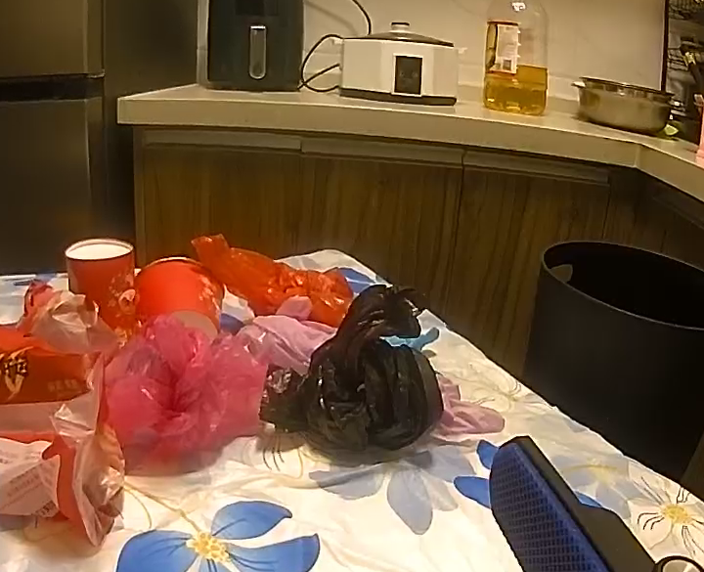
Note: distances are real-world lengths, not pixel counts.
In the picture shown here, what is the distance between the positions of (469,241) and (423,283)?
0.118 m

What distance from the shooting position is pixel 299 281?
0.499 m

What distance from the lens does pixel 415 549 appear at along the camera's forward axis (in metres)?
0.306

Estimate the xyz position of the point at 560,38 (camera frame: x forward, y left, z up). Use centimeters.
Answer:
(147.8, -58.9, 65.5)

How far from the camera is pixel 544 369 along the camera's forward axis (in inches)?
21.12

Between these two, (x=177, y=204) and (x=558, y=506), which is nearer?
(x=558, y=506)

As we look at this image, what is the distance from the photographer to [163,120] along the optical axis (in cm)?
101.9

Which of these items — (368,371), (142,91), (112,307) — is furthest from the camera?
(142,91)

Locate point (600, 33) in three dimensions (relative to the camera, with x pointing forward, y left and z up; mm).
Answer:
(1468, -713, 677)

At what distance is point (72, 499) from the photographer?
0.240 metres

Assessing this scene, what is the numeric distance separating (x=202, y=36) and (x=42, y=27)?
2.253ft

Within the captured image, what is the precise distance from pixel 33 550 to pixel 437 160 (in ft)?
3.083

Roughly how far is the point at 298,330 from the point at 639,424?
306 millimetres

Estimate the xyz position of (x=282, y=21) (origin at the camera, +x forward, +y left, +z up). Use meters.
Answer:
(1.280, 0.142, 0.603)

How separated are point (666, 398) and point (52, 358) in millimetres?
460

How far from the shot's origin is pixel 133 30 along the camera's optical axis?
105.0 centimetres

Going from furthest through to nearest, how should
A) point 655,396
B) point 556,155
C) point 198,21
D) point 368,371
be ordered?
point 198,21 → point 556,155 → point 655,396 → point 368,371

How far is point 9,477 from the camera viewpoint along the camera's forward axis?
0.238 m

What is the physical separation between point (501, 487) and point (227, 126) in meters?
0.997

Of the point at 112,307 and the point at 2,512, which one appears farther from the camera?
the point at 112,307

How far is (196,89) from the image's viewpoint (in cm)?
124.1

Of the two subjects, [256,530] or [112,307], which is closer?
[256,530]

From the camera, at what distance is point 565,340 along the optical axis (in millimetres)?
504
